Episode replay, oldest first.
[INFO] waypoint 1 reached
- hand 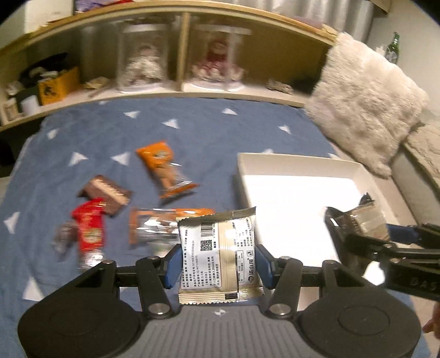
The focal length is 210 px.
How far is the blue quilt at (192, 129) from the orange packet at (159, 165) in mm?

152mm

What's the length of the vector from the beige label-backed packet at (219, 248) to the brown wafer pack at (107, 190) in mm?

258mm

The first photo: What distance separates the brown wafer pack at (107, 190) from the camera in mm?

305mm

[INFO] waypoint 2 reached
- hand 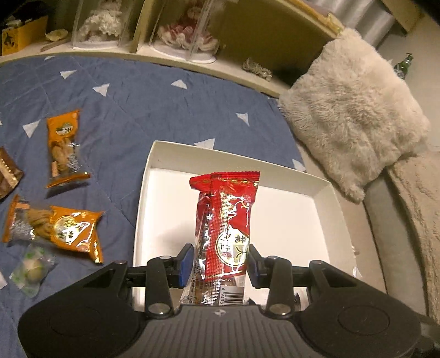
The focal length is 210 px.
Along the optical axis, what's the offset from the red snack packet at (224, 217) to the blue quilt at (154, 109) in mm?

189mm

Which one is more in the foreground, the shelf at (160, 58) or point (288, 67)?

The shelf at (160, 58)

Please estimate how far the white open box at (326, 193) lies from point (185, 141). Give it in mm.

279mm

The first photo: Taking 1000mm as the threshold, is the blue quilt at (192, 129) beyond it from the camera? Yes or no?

No

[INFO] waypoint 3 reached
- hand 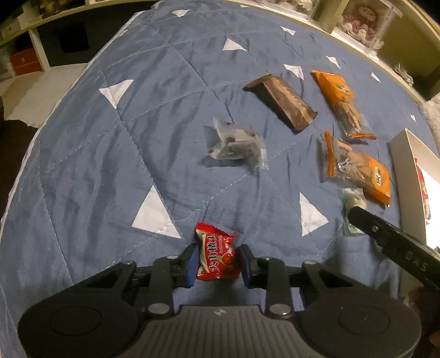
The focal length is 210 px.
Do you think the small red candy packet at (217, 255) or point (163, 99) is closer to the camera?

The small red candy packet at (217, 255)

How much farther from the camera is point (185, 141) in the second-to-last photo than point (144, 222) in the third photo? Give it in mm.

170mm

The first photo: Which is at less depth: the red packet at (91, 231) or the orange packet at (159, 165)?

The red packet

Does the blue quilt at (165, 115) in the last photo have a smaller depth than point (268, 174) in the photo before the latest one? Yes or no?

Yes

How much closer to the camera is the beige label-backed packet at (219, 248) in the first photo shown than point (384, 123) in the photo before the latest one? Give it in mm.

218mm

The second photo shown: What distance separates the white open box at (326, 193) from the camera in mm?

360mm

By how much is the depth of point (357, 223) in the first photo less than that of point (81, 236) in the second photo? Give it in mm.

33mm

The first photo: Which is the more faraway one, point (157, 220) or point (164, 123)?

Point (164, 123)

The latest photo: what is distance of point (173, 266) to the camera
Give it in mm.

105mm

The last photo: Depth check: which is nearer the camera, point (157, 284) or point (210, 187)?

Point (157, 284)

